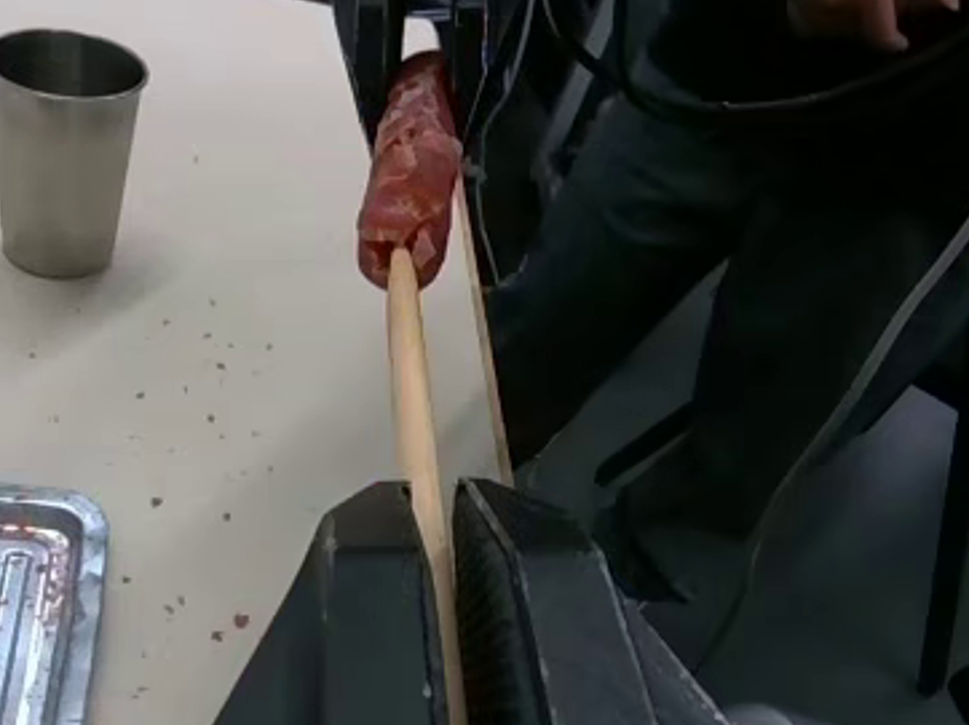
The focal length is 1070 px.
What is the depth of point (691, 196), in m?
0.91
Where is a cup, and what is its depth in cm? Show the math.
Position in the image: (60, 153)
Edges: (65, 30), (65, 279)
Apparent span = 279 − 30 = 249 px
True span ≈ 10.3 cm
Depth = focal length × true span ÷ apparent span = 1070 × 10.3 ÷ 249 = 44.3 cm
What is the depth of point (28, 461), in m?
0.36
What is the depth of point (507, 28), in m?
0.23
